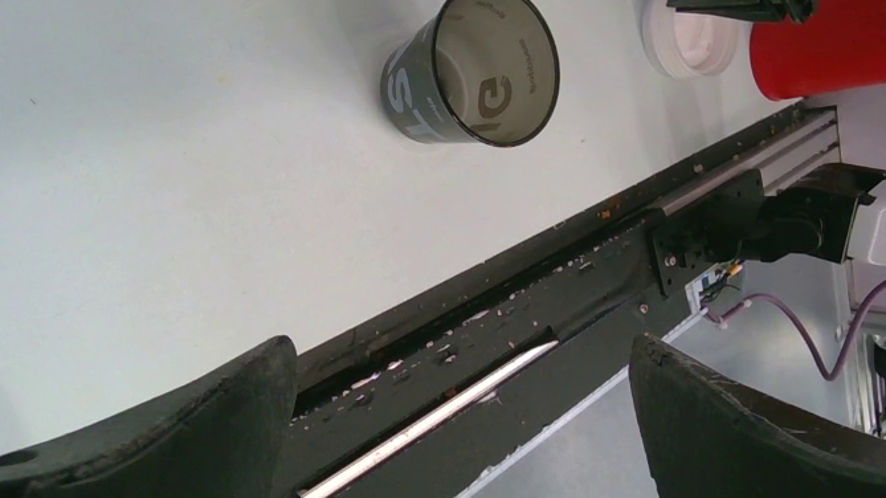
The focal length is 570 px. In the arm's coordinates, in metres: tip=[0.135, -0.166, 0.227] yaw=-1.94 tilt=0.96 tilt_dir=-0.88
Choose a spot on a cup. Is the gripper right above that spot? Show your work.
Cup: pixel (473, 66)
Spot straight below the gripper: (247, 282)
Error right in the picture ≈ 0.144 m
Error up in the picture ≈ 0.137 m
Picture right, in the arm's axes = (cos(yaw), sin(yaw)) = (cos(-1.94), sin(-1.94)) = (-0.361, -0.933)
Picture up, in the arm's axes = (-sin(yaw), cos(yaw)) = (0.933, -0.361)
Move = error right · picture right + error up · picture up = 0.144 · (-0.361, -0.933) + 0.137 · (0.933, -0.361) = (0.076, -0.184) m
New position = tip + move = (0.135, -0.166) + (0.076, -0.184) = (0.211, -0.350) m
Distance to move = √(0.076² + (-0.184)²) = 0.199 m
Lined up (within 0.02 m)? 0.199 ≥ 0.02, so no
